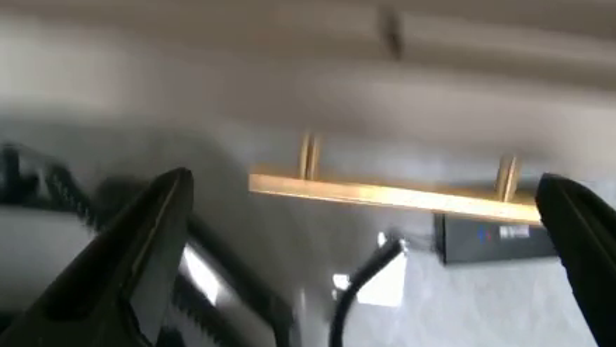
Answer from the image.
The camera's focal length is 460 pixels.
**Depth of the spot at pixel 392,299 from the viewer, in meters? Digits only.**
0.673

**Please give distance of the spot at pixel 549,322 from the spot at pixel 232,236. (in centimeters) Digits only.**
50.3

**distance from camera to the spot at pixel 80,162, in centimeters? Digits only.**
64.8

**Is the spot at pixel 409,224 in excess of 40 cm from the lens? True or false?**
true

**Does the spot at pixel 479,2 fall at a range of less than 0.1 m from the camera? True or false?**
false

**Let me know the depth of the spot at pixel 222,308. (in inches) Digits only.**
16.1

